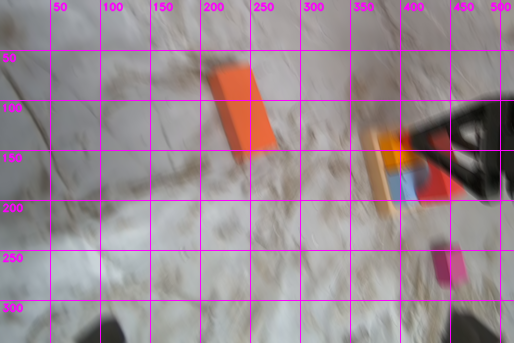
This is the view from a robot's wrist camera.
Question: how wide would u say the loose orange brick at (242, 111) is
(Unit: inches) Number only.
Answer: 1.3

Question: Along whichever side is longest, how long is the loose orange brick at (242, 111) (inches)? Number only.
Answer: 2.4

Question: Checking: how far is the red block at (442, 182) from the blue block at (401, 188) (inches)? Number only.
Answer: 1.3

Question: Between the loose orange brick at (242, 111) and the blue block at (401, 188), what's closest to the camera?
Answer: loose orange brick

